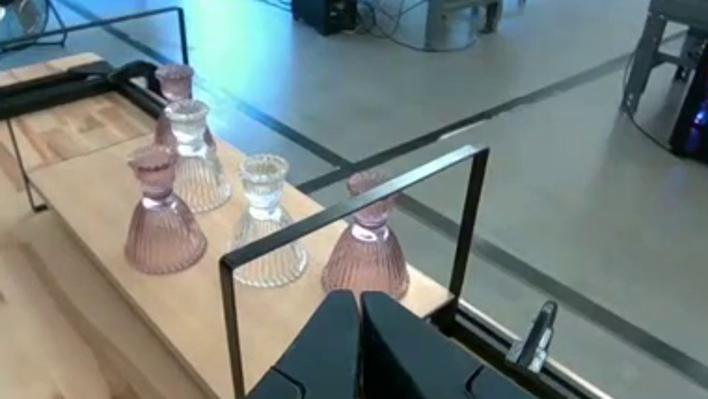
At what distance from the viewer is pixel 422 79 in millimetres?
3437

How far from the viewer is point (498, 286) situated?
197.0 centimetres

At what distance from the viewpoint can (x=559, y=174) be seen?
2617 mm

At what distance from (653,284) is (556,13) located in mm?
3029

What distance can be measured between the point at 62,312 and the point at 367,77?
3057 mm

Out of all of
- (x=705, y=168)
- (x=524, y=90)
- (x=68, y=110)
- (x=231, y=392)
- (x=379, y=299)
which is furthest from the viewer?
(x=524, y=90)

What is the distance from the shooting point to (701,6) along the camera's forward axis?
9.116ft

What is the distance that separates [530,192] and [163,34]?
2573mm

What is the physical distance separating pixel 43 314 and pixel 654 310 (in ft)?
6.175

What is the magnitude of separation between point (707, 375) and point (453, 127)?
1.563 meters

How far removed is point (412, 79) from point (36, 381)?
10.350 ft

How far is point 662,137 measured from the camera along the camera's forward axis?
9.634 ft

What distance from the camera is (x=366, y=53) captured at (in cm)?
374.0

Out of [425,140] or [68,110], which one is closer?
[68,110]

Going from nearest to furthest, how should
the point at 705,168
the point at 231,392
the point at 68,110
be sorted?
the point at 231,392, the point at 68,110, the point at 705,168

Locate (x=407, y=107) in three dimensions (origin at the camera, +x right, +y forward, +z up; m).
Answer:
(0.261, 3.127, 0.464)

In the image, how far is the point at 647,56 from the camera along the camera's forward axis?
10.110 feet

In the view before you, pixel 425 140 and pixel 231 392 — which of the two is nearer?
pixel 231 392

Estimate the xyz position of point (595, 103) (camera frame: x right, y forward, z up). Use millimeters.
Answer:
(1234, 3235, 490)

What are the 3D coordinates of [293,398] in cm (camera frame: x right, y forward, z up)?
(-0.7, 6.6, -2.2)

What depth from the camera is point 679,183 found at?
2.598 metres

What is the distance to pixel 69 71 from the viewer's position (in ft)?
2.970

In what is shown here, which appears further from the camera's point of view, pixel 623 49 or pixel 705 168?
pixel 623 49
